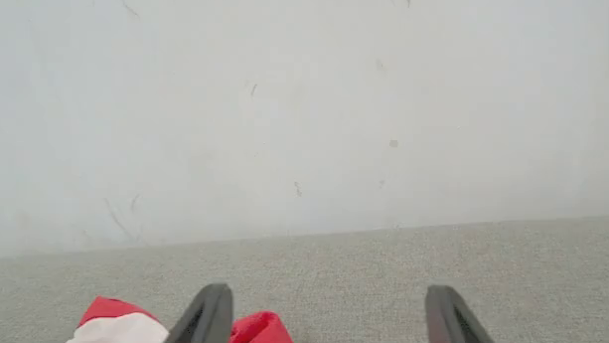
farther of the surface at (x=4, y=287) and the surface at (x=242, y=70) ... The surface at (x=242, y=70).
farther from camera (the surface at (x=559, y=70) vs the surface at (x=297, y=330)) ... The surface at (x=559, y=70).
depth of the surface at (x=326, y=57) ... 55.5 cm.
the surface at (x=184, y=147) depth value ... 62.8 cm.
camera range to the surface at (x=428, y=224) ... 61.5 cm.
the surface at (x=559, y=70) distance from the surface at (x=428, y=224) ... 23.0 cm.
